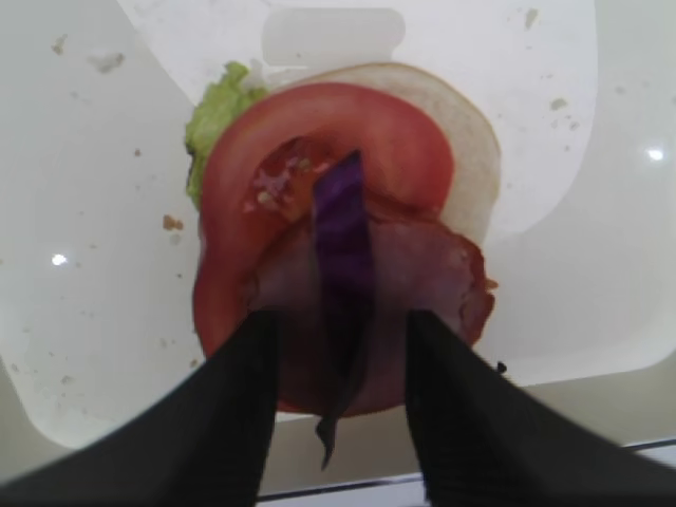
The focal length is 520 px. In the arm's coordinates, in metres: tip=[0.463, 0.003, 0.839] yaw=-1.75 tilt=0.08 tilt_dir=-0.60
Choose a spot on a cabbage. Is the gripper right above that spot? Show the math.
Cabbage: pixel (340, 265)
Going straight down, the gripper lands at: (342, 336)
Error right in the picture ≈ 0.000 m
Error up in the picture ≈ 0.019 m
Picture right, in the arm's axes = (cos(yaw), sin(yaw)) = (cos(-1.75), sin(-1.75)) = (-0.178, -0.984)
Picture up, in the arm's axes = (-sin(yaw), cos(yaw)) = (0.984, -0.178)
Move = error right × picture right + error up × picture up = 0.000 × (-0.178, -0.984) + 0.019 × (0.984, -0.178) = (0.019, -0.003) m
Goal = tip + move = (0.463, 0.003) + (0.019, -0.003) = (0.482, 0.000) m
Distance to move = √(0.019² + (-0.003)²) = 0.019 m
Lined up (within 0.02 m)? 0.019 < 0.02, so yes
